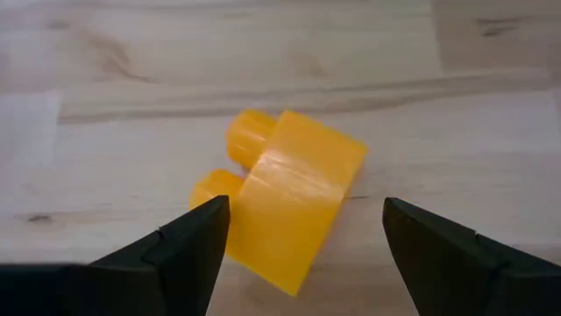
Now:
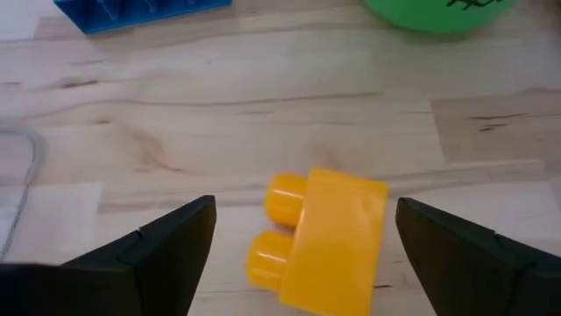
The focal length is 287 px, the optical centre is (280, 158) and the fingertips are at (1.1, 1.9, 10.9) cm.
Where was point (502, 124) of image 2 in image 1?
[510, 27]
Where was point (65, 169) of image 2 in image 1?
[19, 78]
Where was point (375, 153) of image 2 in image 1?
[364, 61]
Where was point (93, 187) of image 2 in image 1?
[51, 98]
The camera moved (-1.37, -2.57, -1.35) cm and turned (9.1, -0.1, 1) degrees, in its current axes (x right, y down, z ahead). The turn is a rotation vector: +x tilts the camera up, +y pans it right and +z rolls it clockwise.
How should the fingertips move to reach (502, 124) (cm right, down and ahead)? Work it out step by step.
Match in image 1: (510, 27)
Lens distortion: small
With the camera's turn undone = (510, 27) rotated by (-9.1, 0.1, -1) degrees = (496, 75)
Shift in y = 75 − 124 = -49 px
Pixels from centre = 75 − 158 = -83 px
Depth = (focal length × move down − pixels from centre × move ahead) ÷ shift = (287 × (-2.57) − (-83) × (-1.35)) ÷ (-49) = (-737.59 − 112.05) ÷ (-49) = -849.64 ÷ (-49) = 17.3 cm
Right of the camera ≈ 13.6 cm
Down from the camera ≈ -2.1 cm
From the fingertips = (right, down, depth) − fingertips = (13.6, -2.1, 17.3) − (1.1, 1.9, 10.9) = (12.5, -4.0, 6.4) cm
Between the fingers? no
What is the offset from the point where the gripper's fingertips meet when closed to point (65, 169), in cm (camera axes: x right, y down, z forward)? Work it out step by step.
Match in image 1: (19, 78)
Lens distortion: small
With the camera's turn undone = (19, 78) rotated by (-9.1, 0.1, -1) degrees = (27, 130)
Shift in y = 130 − 169 = -39 px
Pixels from centre = 130 − 158 = -28 px
Depth = (focal length × move down − pixels from centre × move ahead) ÷ shift = (287 × (-2.57) − (-28) × (-1.35)) ÷ (-39) = (-737.59 − 37.8) ÷ (-39) = -775.39 ÷ (-39) = 19.9 cm
Right of the camera ≈ -15.2 cm
Down from the camera ≈ 0.8 cm
From the fingertips = (right, down, depth) − fingertips = (-15.2, 0.8, 19.9) − (1.1, 1.9, 10.9) = (-16.3, -1.1, 9.0) cm
Between the fingers? no
